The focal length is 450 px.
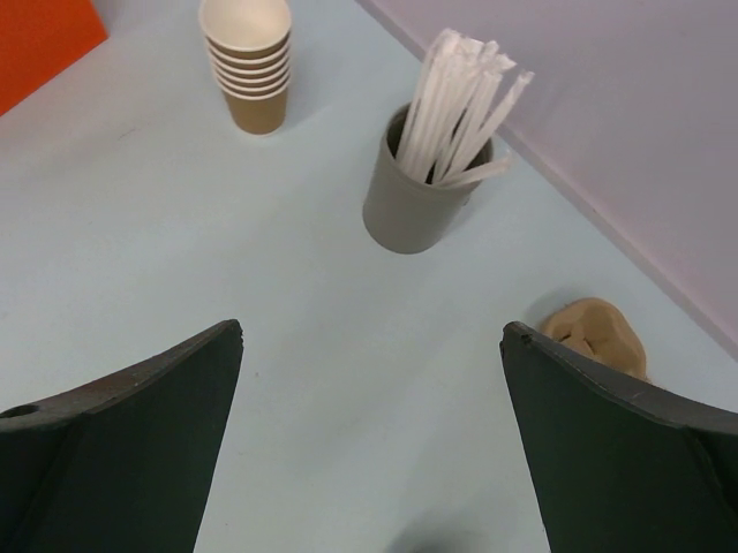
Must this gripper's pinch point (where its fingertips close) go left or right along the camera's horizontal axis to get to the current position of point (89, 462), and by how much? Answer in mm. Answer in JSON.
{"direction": "left", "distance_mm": 44}

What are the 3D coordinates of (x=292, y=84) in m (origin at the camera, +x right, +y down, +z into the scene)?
(-0.111, -0.264, 0.607)

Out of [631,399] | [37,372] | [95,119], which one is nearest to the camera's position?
[631,399]

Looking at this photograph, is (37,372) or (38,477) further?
(37,372)

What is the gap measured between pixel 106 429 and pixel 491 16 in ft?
2.073

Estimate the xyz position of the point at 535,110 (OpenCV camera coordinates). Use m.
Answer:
(0.217, -0.228, 0.601)

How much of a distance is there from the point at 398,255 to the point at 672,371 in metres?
0.372

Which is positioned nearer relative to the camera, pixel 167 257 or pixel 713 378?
pixel 167 257

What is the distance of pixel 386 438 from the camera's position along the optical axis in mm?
478

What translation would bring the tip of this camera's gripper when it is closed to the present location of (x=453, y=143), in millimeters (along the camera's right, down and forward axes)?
(83, -157, 312)

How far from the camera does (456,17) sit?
60.1 cm

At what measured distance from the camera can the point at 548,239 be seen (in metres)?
0.591

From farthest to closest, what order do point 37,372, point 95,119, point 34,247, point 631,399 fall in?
point 95,119 → point 34,247 → point 37,372 → point 631,399

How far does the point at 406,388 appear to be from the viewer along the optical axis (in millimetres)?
498

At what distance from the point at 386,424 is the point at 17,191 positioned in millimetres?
488

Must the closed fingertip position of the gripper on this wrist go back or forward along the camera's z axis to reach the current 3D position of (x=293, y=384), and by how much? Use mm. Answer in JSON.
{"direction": "forward", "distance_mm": 332}

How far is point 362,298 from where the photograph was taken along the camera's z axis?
0.524m

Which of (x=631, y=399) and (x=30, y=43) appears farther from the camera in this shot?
(x=30, y=43)

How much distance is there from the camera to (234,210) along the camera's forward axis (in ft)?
1.757

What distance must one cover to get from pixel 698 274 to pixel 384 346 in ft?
1.376

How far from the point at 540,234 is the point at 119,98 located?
56.4cm

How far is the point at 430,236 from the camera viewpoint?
0.516 meters

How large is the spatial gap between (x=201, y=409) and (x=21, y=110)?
2.011 feet

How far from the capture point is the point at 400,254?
1.804ft

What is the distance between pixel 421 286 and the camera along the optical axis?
54.1 cm

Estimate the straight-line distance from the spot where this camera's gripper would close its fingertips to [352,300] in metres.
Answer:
0.373

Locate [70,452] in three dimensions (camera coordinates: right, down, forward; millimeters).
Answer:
(-45, 26, 66)
